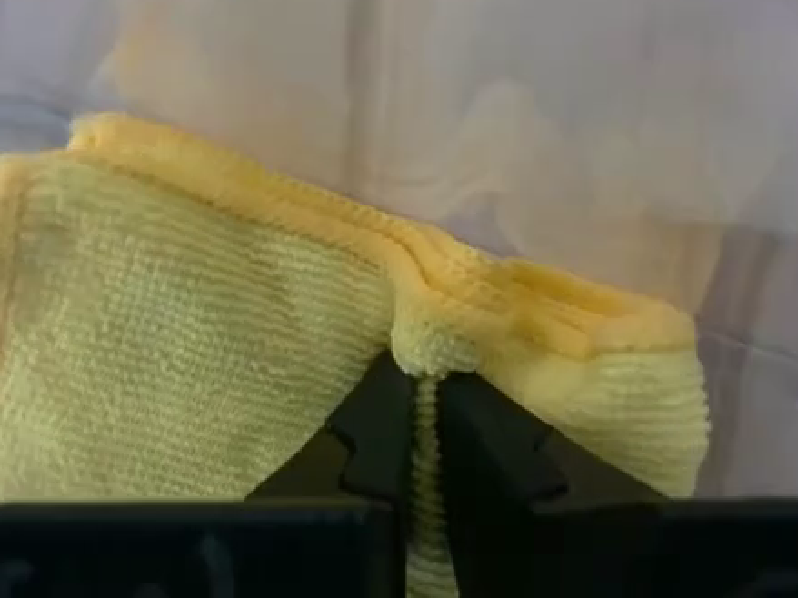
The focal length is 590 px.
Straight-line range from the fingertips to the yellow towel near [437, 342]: 1.9cm.
